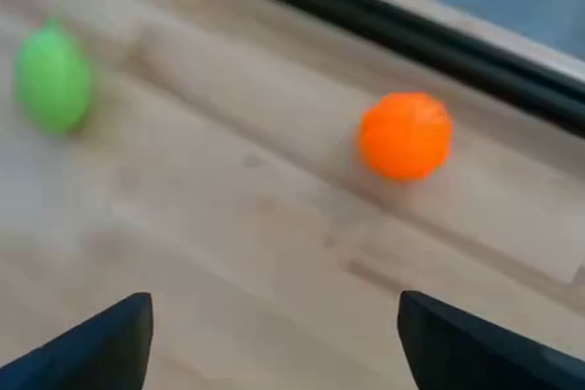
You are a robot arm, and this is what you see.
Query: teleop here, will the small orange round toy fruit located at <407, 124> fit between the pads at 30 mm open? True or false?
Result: False
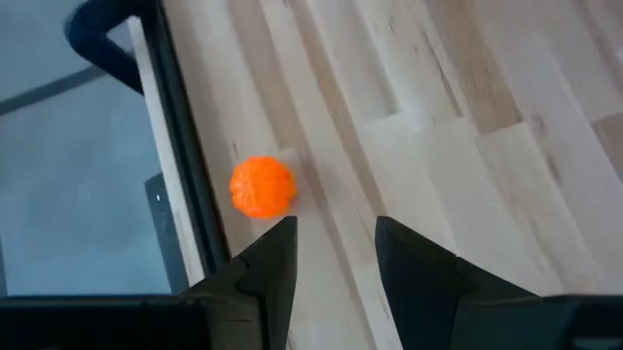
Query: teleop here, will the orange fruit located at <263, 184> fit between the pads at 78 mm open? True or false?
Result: True
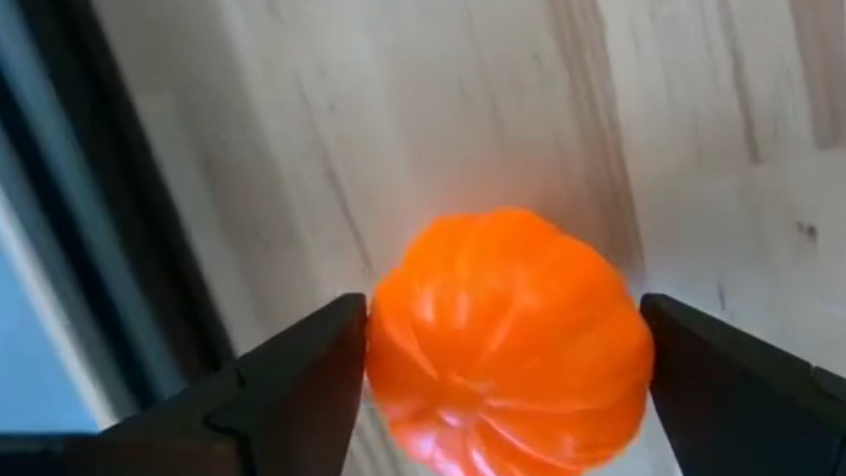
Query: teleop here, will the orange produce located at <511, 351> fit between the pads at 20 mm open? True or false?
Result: False
